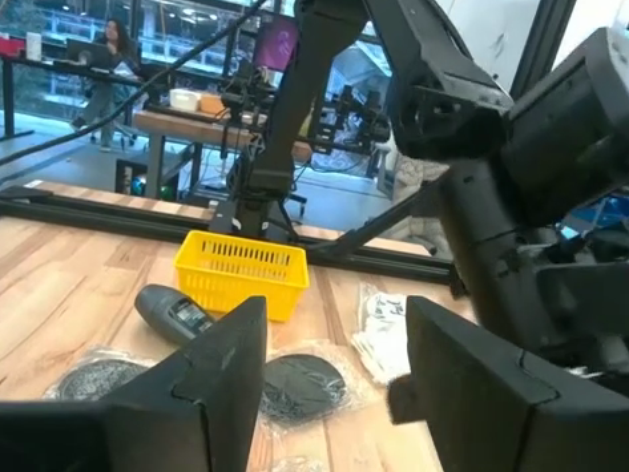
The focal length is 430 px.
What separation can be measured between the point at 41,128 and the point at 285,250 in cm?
417.7

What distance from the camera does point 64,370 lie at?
36.0 cm

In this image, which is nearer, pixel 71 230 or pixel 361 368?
pixel 361 368

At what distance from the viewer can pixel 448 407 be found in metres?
0.083

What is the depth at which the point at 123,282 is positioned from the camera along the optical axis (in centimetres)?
51.6

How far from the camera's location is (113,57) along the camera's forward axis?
11.962 ft

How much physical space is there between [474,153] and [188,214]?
60.4 centimetres

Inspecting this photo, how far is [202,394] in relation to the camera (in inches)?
2.28

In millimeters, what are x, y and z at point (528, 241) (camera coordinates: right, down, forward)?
(112, 3, 227)

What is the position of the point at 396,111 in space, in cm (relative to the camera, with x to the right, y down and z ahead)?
(5.6, -8.5, 29.4)

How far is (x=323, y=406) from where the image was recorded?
385 mm

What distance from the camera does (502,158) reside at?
236 mm

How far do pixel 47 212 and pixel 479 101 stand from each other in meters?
0.617

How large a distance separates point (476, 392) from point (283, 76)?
50.8 centimetres

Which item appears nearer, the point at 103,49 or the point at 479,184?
the point at 479,184

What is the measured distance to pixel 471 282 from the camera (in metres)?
0.242

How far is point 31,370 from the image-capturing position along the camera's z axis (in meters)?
0.351

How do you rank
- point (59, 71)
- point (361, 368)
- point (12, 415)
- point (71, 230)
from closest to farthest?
point (12, 415) → point (361, 368) → point (71, 230) → point (59, 71)

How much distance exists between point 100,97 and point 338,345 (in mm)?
4008

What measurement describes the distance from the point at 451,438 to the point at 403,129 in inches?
9.12

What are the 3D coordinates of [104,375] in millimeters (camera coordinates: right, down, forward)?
(-175, 116, 351)

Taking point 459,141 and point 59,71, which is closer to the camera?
point 459,141

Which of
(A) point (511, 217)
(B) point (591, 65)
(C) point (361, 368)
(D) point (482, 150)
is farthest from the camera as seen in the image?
(C) point (361, 368)
